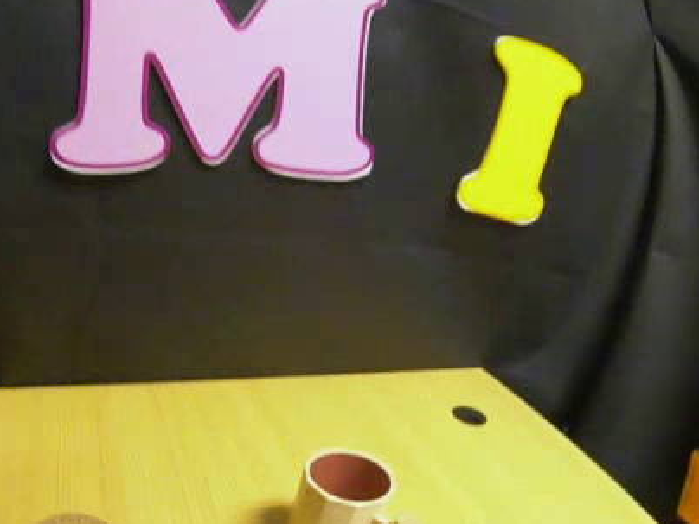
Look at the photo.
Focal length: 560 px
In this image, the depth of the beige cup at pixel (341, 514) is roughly 397 mm.
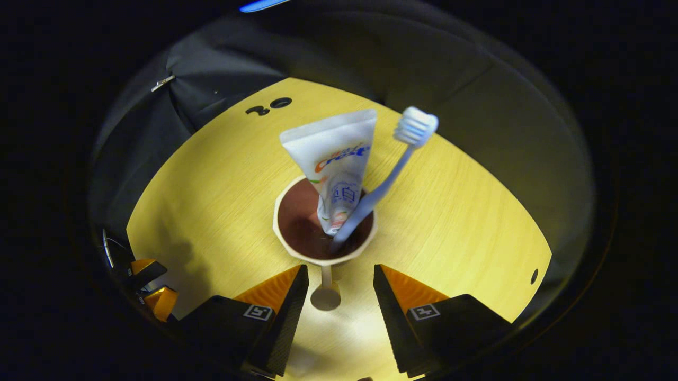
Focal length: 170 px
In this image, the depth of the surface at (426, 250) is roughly 206 mm.
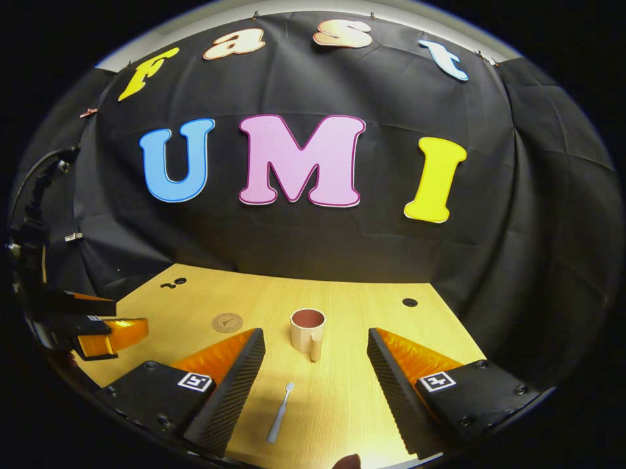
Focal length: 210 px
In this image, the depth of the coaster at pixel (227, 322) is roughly 501 mm.
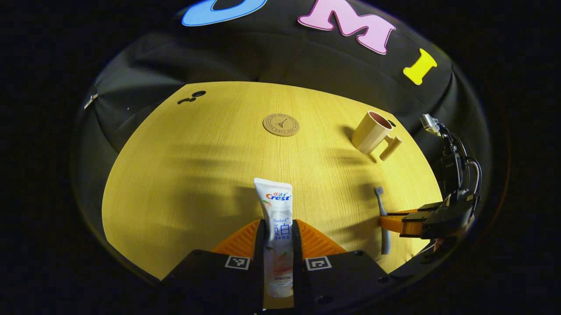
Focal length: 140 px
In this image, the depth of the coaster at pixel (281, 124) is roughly 338 mm.
